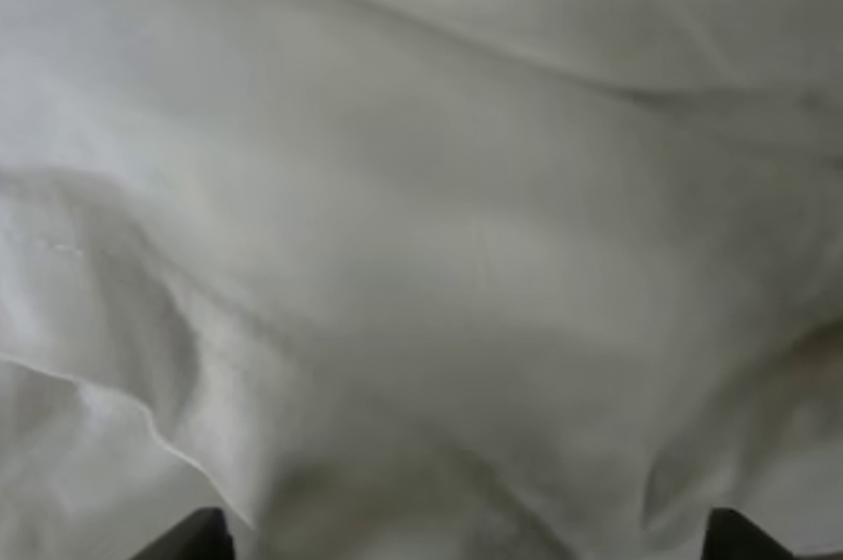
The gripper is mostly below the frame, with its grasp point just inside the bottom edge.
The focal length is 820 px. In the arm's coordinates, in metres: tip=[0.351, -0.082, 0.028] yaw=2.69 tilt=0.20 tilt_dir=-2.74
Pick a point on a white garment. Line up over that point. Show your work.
White garment: at (276, 151)
Spot straight below the gripper: (436, 398)
Error right in the image ≈ -0.022 m
Error up in the image ≈ 0.041 m
Image right, in the arm's axes = (cos(yaw), sin(yaw)) = (cos(2.69), sin(2.69)) = (-0.900, 0.436)
Image up, in the arm's axes = (-sin(yaw), cos(yaw)) = (-0.436, -0.900)
Move = error right * image right + error up * image up = -0.022 * (-0.900, 0.436) + 0.041 * (-0.436, -0.900) = (0.002, -0.046) m
Goal = tip + move = (0.351, -0.082) + (0.002, -0.046) = (0.353, -0.128) m
Distance to move = sqrt(0.002^2 + (-0.046)^2) = 0.046 m
Lined up before the move (within 0.02 m)? 0.046 >= 0.02, so no
